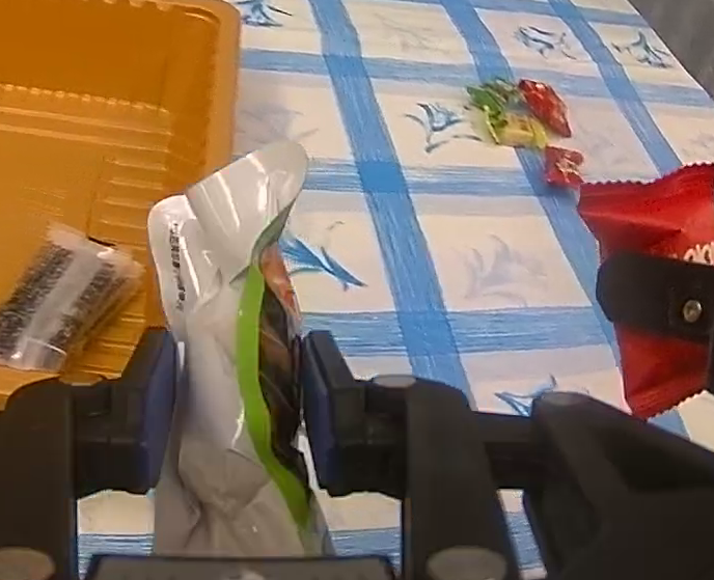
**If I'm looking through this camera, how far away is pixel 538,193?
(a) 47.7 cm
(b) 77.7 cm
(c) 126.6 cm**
a

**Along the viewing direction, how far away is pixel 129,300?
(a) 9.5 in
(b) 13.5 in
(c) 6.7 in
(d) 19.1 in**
b

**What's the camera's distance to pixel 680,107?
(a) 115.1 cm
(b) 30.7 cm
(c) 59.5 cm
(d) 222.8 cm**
c

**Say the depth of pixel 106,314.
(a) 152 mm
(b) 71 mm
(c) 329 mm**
c

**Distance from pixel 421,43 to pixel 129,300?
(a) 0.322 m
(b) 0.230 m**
a

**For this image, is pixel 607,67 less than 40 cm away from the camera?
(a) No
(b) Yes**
a

